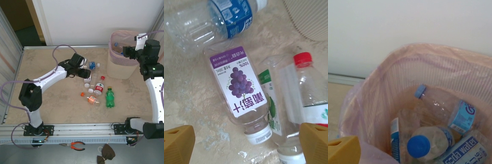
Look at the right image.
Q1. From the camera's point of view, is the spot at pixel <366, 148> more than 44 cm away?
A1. no

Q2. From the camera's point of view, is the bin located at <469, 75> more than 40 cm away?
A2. no

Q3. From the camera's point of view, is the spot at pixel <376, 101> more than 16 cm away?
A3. yes

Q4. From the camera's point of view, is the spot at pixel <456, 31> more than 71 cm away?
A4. no

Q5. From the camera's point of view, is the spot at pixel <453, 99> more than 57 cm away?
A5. no

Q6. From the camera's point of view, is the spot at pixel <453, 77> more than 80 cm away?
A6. no

